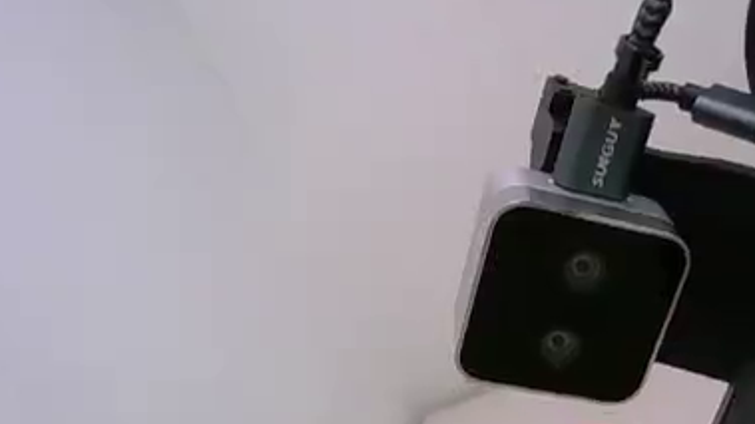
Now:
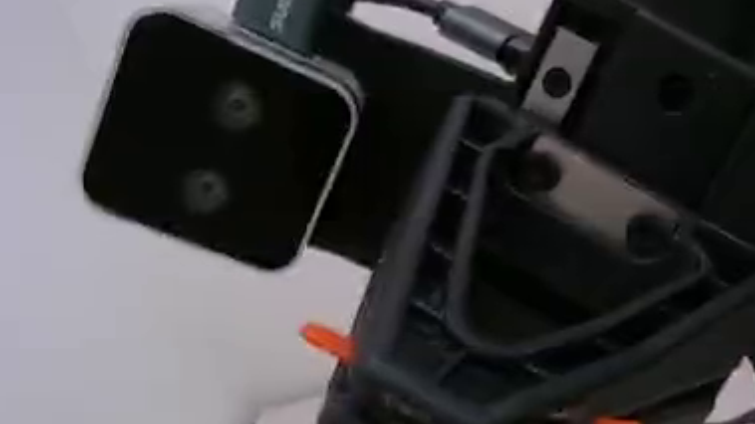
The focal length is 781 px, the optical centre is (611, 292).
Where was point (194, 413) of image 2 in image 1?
[369, 423]
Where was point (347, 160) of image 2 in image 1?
moved
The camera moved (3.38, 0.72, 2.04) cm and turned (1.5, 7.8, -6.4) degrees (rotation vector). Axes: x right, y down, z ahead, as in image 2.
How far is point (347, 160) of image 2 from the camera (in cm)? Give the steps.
Same point in image 1: it moved, so can't triangulate
Depth: about 16.6 cm
